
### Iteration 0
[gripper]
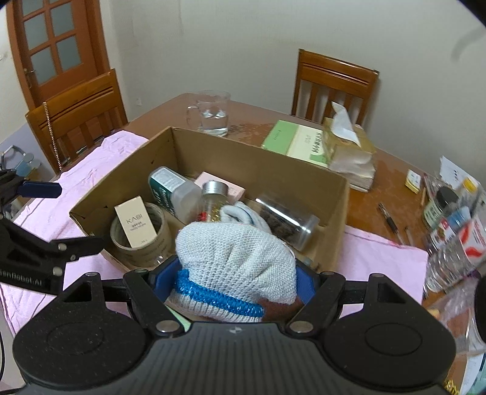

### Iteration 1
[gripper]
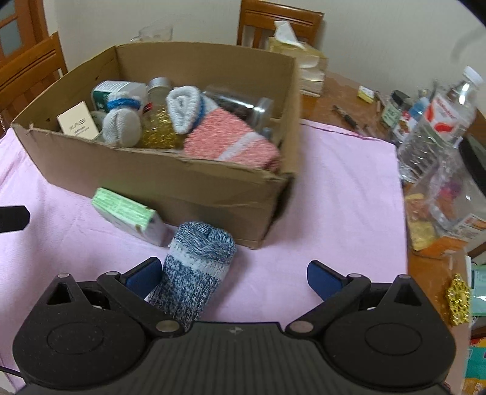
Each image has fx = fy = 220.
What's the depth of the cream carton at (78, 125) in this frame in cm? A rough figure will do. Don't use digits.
twenty-one centimetres
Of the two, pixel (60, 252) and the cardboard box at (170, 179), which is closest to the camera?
the cardboard box at (170, 179)
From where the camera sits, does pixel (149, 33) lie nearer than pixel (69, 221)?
no
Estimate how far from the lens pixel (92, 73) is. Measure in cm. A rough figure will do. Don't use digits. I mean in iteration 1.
twenty-three centimetres
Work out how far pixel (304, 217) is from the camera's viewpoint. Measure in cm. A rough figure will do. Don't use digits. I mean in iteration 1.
twenty-three centimetres
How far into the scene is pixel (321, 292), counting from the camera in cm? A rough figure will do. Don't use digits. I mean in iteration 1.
eleven centimetres
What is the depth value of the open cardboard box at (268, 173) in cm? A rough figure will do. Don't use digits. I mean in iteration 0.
thirty-one centimetres
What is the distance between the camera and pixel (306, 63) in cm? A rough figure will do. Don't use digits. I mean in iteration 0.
eighty-four centimetres
